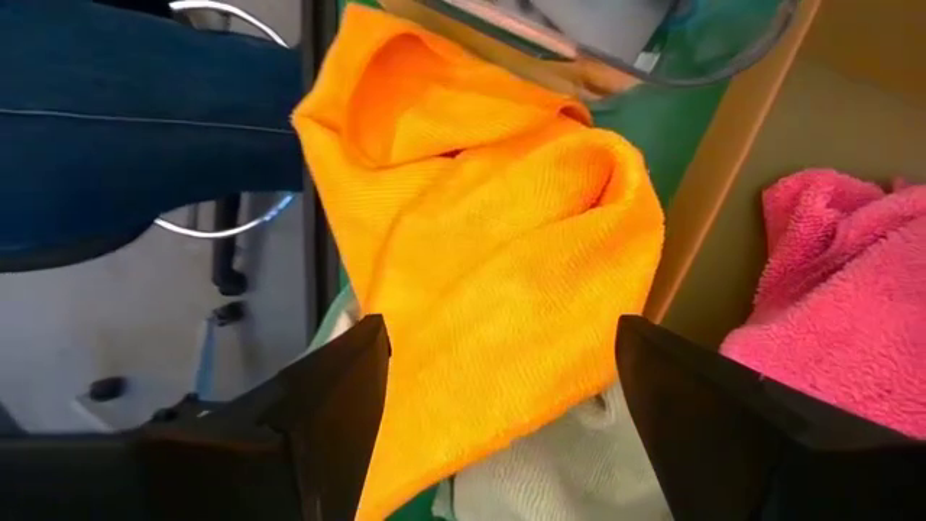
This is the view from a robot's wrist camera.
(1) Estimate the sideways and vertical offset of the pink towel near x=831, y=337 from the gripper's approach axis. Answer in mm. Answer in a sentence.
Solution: It's 126 mm right and 31 mm down in the gripper's frame.
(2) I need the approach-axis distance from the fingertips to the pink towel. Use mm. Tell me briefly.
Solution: Roughly 54 mm ahead of the tips.
